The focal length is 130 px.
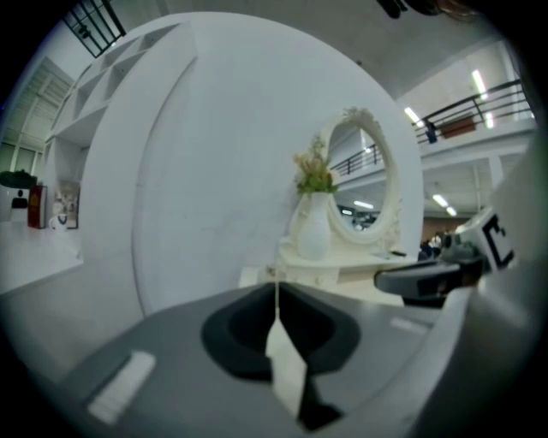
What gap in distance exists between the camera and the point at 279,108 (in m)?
0.473

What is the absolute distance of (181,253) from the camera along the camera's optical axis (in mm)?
427

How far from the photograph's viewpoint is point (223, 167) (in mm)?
447

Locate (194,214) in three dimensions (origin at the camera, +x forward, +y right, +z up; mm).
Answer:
(434, -295, 17)

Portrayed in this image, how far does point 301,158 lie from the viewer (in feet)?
1.107

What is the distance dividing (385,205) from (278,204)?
59.0 cm

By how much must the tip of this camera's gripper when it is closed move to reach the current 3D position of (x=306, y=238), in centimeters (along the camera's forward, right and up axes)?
(24.8, 8.4, -0.2)

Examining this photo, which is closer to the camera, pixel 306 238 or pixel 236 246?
pixel 306 238

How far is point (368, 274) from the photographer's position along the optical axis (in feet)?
1.577

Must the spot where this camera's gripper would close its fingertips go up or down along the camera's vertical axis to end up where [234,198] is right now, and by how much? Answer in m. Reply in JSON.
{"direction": "up", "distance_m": 0.127}

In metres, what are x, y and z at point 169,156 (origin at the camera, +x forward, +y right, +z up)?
(0.401, -0.421, 0.252)

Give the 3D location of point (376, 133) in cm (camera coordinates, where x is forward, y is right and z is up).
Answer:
(52.3, 56.1, 47.6)

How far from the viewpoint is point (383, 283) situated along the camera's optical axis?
125 mm

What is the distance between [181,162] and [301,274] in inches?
22.78

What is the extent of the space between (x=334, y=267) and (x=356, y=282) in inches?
6.57

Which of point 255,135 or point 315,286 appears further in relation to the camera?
point 255,135

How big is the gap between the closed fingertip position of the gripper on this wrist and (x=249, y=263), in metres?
0.397

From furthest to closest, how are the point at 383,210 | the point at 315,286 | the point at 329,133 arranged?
the point at 383,210 → the point at 329,133 → the point at 315,286

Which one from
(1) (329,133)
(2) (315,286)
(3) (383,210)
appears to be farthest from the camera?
(3) (383,210)

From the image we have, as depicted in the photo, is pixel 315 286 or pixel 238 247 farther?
pixel 238 247

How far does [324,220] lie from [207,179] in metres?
0.428

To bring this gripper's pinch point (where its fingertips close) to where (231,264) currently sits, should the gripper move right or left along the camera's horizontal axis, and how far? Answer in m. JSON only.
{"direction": "left", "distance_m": 0.171}

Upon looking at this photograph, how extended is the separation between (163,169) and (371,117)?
3.315 ft

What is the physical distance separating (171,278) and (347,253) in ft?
2.450

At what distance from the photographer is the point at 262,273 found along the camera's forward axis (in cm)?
27.3

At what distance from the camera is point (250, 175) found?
1.531 ft

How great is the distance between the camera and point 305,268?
0.337m
